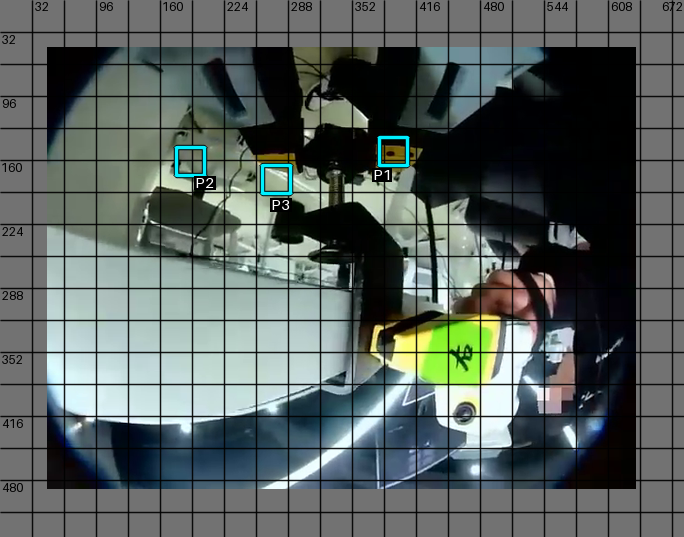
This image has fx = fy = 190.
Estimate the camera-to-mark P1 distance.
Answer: 7.3 centimetres
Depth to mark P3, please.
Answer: 107.5 centimetres
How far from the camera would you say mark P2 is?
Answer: 78.0 centimetres
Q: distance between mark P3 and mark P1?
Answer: 117.3 centimetres
